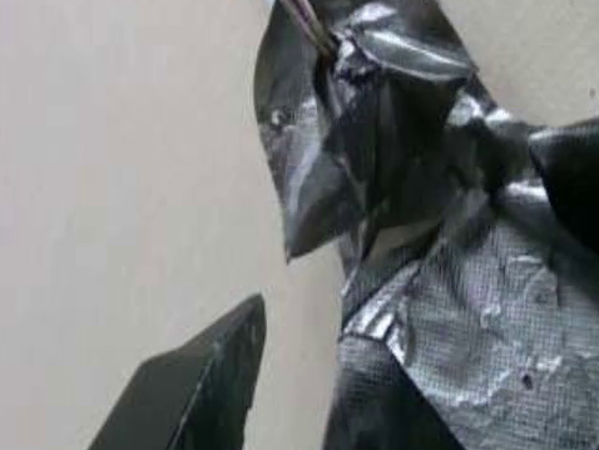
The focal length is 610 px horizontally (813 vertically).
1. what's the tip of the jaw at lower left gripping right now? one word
Nothing
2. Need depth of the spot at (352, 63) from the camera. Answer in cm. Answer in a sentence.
The estimated depth of the spot at (352, 63) from the camera is 13.6cm.
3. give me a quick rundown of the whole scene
A crumpled, shiny black and silver sheet with a fine grid texture fills the right side, over a plain beige surface. It narrows into a creased, folded part near the top. A dark angular piece, likely a gripper finger, pokes in from the lower left.
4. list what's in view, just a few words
crumpled shiny dark sheet, dark angular finger, beige surface
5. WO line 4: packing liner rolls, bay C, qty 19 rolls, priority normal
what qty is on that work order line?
The quantity is 19 rolls.
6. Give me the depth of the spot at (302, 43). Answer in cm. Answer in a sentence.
Seen from the camera, the spot at (302, 43) lies at a depth of 14.2cm.
